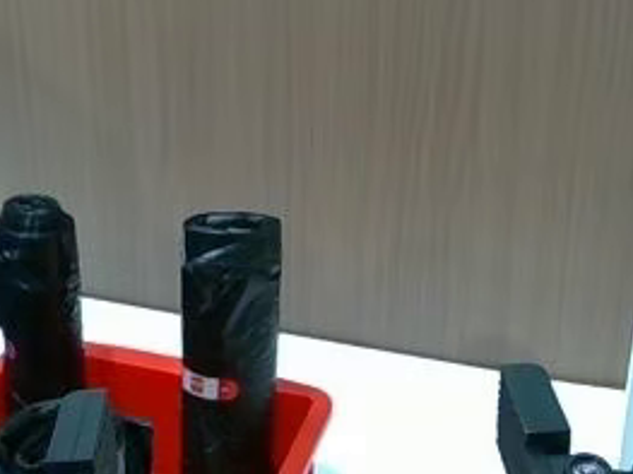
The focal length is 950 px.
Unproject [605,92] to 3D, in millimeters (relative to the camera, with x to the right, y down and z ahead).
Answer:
(165, -83, 542)

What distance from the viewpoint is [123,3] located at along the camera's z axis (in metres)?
0.602

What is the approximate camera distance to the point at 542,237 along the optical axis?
1.936 feet

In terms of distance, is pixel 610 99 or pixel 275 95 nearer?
pixel 610 99

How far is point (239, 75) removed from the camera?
60.1cm

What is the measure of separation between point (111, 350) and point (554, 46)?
299mm

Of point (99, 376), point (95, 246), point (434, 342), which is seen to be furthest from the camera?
point (95, 246)

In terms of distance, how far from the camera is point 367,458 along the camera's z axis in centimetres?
55.4

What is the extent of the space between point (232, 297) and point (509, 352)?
26.4 cm

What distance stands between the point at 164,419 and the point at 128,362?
36mm

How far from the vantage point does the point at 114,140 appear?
64.7 centimetres

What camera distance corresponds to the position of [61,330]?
0.465 metres

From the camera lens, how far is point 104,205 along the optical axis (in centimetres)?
67.1

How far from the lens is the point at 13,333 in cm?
46.1

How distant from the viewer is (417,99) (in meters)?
0.575

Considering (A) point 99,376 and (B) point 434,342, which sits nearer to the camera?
(A) point 99,376

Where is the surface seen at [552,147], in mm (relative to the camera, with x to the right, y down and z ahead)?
(139, -53, 564)

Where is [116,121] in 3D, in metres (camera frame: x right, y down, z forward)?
(-0.137, -0.079, 0.640)

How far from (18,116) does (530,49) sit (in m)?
0.357

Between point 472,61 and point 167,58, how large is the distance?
198mm

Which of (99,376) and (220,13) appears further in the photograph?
(220,13)

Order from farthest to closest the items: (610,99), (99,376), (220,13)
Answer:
(220,13), (610,99), (99,376)
